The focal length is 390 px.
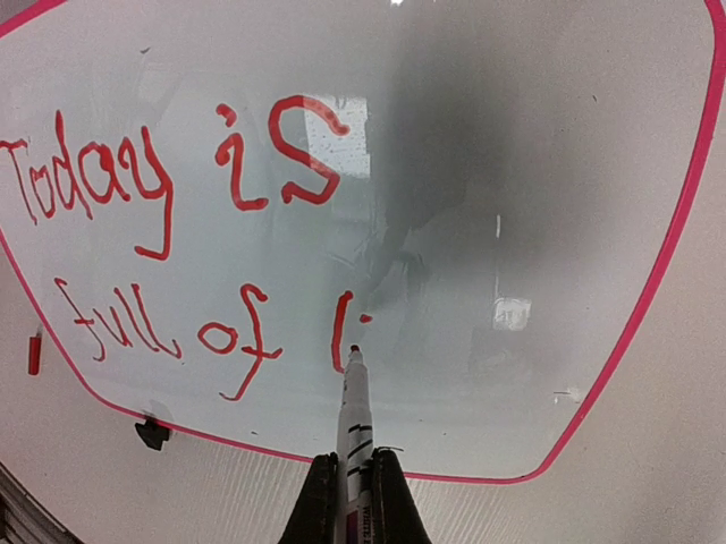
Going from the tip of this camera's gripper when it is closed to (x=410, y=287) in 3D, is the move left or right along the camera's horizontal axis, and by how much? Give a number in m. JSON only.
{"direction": "right", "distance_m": 0.021}

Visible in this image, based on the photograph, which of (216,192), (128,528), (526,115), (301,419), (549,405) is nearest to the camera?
(526,115)

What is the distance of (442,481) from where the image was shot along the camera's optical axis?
0.802 ft

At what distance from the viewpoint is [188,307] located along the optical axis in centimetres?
17.6

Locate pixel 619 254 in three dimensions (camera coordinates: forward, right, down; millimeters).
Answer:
(118, 95, -7)

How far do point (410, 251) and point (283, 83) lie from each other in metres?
0.07

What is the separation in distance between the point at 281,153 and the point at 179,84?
4.4cm

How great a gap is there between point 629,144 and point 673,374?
23.8cm

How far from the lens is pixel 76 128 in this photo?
128 millimetres

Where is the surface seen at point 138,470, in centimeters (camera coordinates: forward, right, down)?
(28.0, -19.3, 17.6)

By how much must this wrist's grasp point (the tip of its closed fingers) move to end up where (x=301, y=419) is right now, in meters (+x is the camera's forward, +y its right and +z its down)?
(0.121, -0.031, 0.033)

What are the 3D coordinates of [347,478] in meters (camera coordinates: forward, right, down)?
(0.083, -0.002, 0.048)

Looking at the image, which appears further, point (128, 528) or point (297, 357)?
point (128, 528)

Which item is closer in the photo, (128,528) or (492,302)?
(492,302)

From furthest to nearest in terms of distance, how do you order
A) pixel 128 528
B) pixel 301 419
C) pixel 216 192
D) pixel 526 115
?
pixel 128 528 → pixel 301 419 → pixel 216 192 → pixel 526 115

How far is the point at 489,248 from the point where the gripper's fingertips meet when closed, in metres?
0.08

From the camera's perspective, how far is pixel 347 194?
127 millimetres

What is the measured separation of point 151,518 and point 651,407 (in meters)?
0.43

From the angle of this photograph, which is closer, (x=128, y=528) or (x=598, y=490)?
(x=598, y=490)

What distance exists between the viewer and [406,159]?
0.380ft

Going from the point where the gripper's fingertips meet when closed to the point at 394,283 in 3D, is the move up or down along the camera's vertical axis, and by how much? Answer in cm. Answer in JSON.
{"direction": "up", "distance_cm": 4.8}

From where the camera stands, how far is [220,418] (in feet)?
0.77

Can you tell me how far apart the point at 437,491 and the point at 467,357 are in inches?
5.73

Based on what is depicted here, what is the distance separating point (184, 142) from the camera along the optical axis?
125mm

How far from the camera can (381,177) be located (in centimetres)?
12.1

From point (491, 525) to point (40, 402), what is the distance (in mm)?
448

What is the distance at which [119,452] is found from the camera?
0.29m
